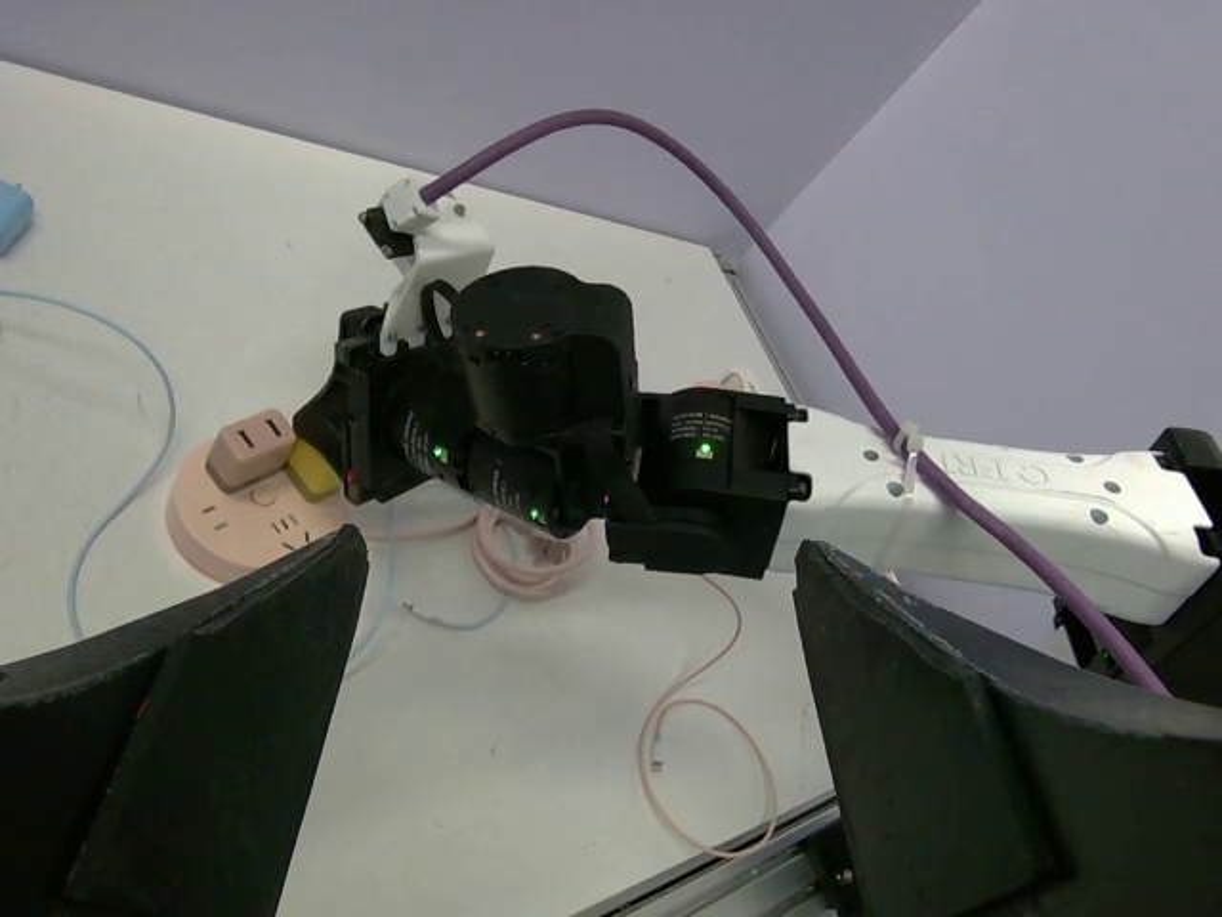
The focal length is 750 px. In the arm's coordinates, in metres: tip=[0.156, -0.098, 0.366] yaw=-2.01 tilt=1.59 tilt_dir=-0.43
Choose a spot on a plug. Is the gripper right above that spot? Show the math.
Plug: at (252, 447)
Going straight down, the gripper lands at: (205, 874)
Offset right in the picture ≈ -0.058 m (measured in the arm's xy plane; from this camera angle, the point appears right of the landing spot)
Offset up in the picture ≈ 0.204 m
Picture right, in the arm's axes = (cos(yaw), sin(yaw)) = (cos(-2.01), sin(-2.01)) = (-0.425, -0.905)
Picture up, in the arm's axes = (-sin(yaw), cos(yaw)) = (0.905, -0.425)
Move = offset right × picture right + offset up × picture up = -0.058 × (-0.425, -0.905) + 0.204 × (0.905, -0.425) = (0.209, -0.034) m
Goal = tip + move = (0.156, -0.098) + (0.209, -0.034) = (0.365, -0.132) m
Distance to move = √(0.209² + (-0.034)²) = 0.212 m
Lined up (within 0.02 m)? 0.212 ≥ 0.02, so no
